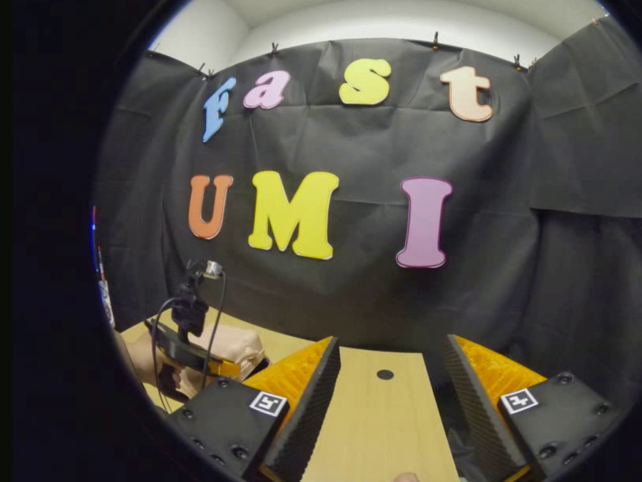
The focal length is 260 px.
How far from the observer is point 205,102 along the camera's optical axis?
102.0 centimetres

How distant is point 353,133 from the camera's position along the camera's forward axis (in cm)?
78.9

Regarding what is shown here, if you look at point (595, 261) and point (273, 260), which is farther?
point (273, 260)

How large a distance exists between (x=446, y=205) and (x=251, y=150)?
29.27 inches

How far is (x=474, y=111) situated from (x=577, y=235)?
59.9cm

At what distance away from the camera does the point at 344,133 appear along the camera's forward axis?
0.80 meters

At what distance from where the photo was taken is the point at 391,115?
74.8 centimetres

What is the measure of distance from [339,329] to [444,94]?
101.3 cm

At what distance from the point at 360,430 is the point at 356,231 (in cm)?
64.6

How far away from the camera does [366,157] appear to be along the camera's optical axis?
0.77 metres

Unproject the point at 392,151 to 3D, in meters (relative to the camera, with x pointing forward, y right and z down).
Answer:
(0.747, 0.209, -0.322)

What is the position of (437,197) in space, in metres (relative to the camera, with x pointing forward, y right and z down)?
(0.704, 0.341, -0.153)

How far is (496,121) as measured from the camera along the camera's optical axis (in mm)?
646

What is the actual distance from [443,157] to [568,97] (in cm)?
58.4

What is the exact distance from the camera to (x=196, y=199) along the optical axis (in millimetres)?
1019

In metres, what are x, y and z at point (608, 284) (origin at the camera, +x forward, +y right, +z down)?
(0.369, 0.779, 0.136)

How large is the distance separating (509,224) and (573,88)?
0.66 meters

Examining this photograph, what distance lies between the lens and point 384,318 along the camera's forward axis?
2.609 feet

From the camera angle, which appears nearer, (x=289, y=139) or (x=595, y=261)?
(x=595, y=261)

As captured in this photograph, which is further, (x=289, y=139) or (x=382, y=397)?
(x=289, y=139)

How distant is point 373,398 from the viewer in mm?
601
